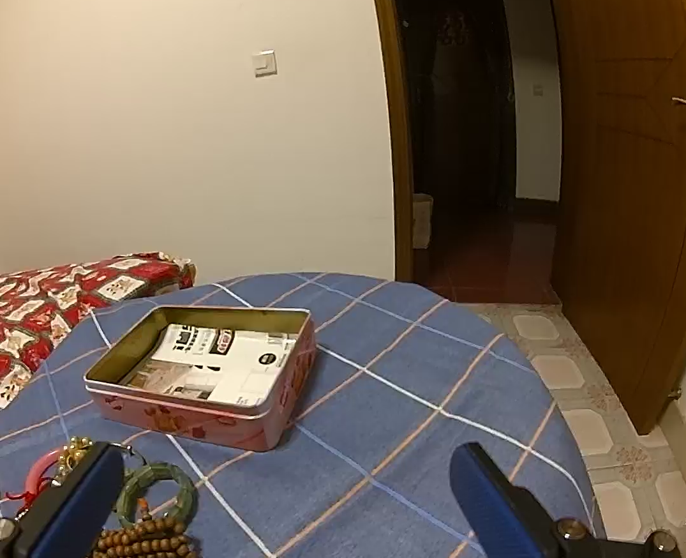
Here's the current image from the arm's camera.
(1) Along the viewing direction, how far away is the surface at <125, 444>?
[1] 28.5 centimetres
[2] 13.4 centimetres
Solution: 1
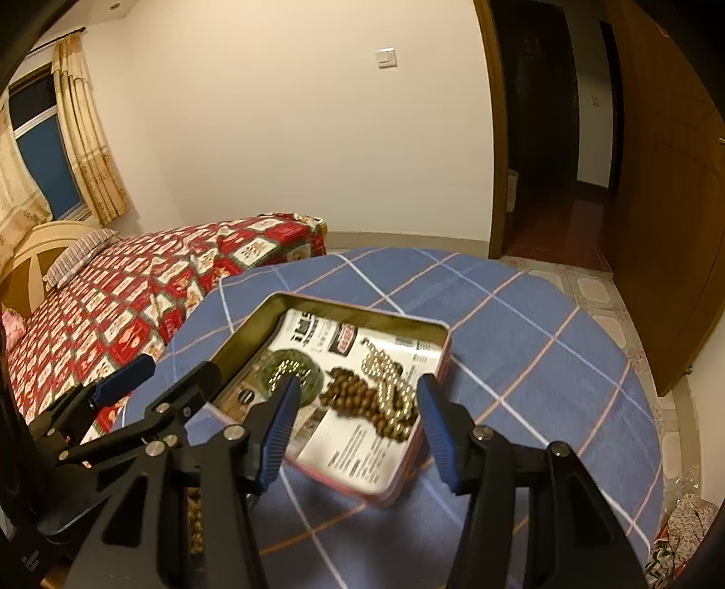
(2) Along the viewing direction, how far away is the surface at <185, 141>?
[1] 232.1 centimetres
[2] 141.3 centimetres
Solution: 2
